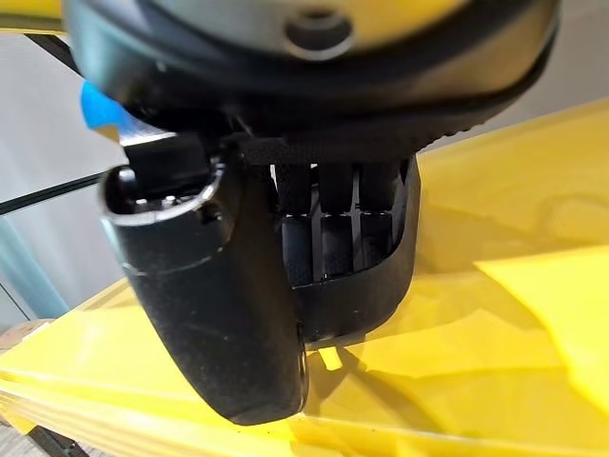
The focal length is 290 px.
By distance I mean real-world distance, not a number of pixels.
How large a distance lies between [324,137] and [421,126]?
19mm

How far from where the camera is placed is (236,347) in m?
0.062

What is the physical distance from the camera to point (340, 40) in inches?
1.91

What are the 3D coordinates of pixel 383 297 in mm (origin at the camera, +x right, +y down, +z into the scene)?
(27, 20, 96)

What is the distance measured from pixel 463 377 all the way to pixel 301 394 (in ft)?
0.235

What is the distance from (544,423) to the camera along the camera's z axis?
0.088 m

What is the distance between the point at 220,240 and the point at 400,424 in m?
0.095

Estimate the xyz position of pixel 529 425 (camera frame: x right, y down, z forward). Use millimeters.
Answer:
(70, 58, 89)

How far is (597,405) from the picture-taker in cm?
8.7

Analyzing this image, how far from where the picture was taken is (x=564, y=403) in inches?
3.56

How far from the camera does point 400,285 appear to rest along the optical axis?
0.101 metres

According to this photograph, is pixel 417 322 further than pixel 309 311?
Yes

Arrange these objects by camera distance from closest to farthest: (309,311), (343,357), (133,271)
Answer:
(133,271) < (309,311) < (343,357)

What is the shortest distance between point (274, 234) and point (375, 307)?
0.049m

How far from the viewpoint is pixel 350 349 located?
13.2 centimetres

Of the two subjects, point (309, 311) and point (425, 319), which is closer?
point (309, 311)

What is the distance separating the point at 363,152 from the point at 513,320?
112 mm

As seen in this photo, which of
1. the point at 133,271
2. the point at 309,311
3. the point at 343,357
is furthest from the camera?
the point at 343,357

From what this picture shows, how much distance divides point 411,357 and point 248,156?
107 millimetres

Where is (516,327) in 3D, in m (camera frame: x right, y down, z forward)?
(0.090, 0.038, 0.122)

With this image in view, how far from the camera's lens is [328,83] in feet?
0.168

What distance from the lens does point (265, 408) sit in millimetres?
71
